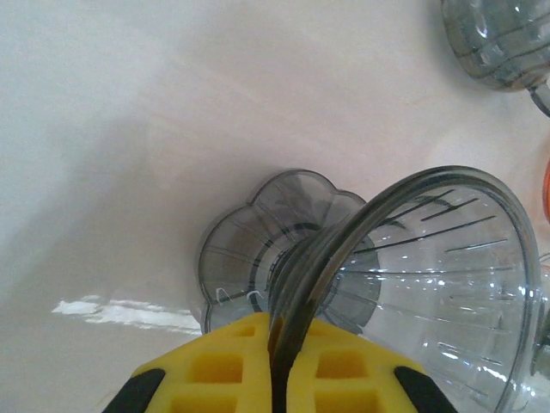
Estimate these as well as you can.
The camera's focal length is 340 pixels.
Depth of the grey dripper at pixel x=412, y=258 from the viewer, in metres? The grey dripper at pixel x=412, y=258 sits about 0.157 m away.
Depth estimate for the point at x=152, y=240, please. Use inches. The camera is 5.5 in from the point at x=152, y=240.
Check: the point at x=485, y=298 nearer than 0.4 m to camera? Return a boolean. True
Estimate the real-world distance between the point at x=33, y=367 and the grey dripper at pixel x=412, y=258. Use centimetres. I'd say 16.3 cm.
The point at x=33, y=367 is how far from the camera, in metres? It's 0.127 m away.
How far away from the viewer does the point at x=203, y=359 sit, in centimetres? That's 6.9 cm.
